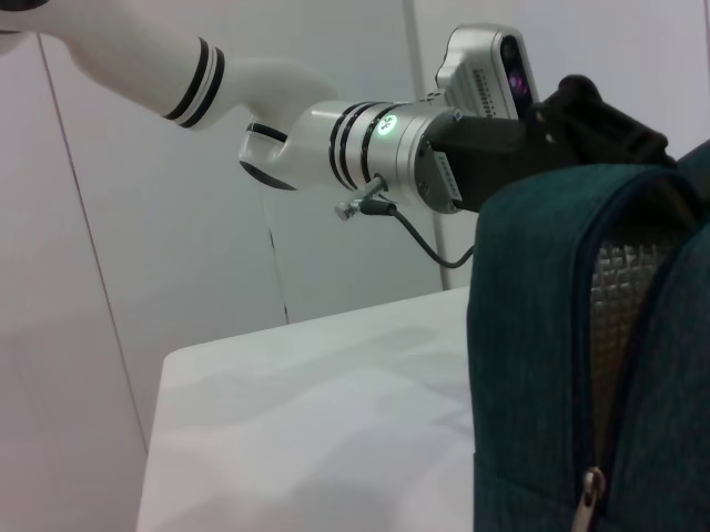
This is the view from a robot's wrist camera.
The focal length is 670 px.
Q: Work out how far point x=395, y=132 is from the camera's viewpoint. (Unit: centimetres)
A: Approximately 38.7 cm
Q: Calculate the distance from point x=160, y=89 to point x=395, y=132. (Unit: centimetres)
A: Approximately 15.6 cm
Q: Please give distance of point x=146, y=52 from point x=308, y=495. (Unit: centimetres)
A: Approximately 28.6 cm
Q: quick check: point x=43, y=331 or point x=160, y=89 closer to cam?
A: Point x=160, y=89
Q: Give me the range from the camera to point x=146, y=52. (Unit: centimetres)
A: Approximately 41.8 cm
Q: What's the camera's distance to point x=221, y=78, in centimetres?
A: Approximately 43.5 cm
